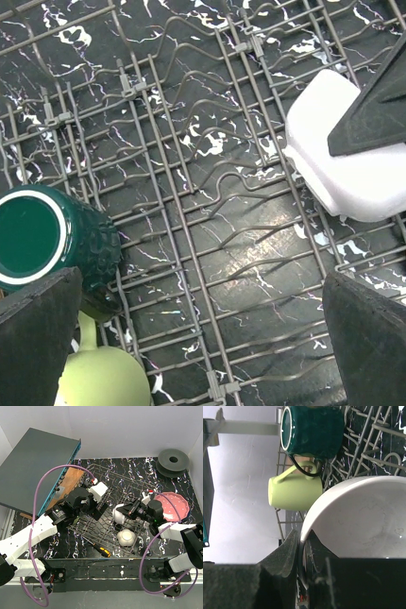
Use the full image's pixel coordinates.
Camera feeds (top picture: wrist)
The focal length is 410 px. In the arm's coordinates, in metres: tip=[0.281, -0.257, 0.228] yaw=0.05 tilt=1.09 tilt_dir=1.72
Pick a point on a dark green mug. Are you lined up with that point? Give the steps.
Dark green mug: at (45, 241)
Going straight down, the gripper lands at: (246, 300)
Offset right in the picture ≈ -0.135 m
Offset up in the picture ≈ 0.038 m
Picture right, in the arm's axes = (cos(yaw), sin(yaw)) = (cos(0.05), sin(0.05)) = (0.999, 0.050)
Picture up, in the arm's axes = (-sin(yaw), cos(yaw)) = (-0.050, 0.999)
Move = offset right × picture right + offset up × picture up = -0.135 × (0.999, 0.050) + 0.038 × (-0.050, 0.999) = (-0.137, 0.031) m
New position = tip + move = (0.281, -0.257) + (-0.137, 0.031) = (0.144, -0.226) m
Length of the move = √((-0.137)² + 0.031²) = 0.140 m
Lined up (within 0.02 m)? 0.140 ≥ 0.02, so no
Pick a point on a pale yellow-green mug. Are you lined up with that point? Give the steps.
Pale yellow-green mug: at (98, 396)
Going straight down, the gripper lands at: (246, 300)
Offset right in the picture ≈ -0.091 m
Offset up in the picture ≈ -0.067 m
Picture right, in the arm's axes = (cos(yaw), sin(yaw)) = (cos(0.05), sin(0.05)) = (0.999, 0.050)
Picture up, in the arm's axes = (-sin(yaw), cos(yaw)) = (-0.050, 0.999)
Move = offset right × picture right + offset up × picture up = -0.091 × (0.999, 0.050) + (-0.067) × (-0.050, 0.999) = (-0.088, -0.071) m
New position = tip + move = (0.281, -0.257) + (-0.088, -0.071) = (0.193, -0.328) m
Length of the move = √((-0.088)² + (-0.071)²) = 0.113 m
Lined up (within 0.02 m)? 0.113 ≥ 0.02, so no
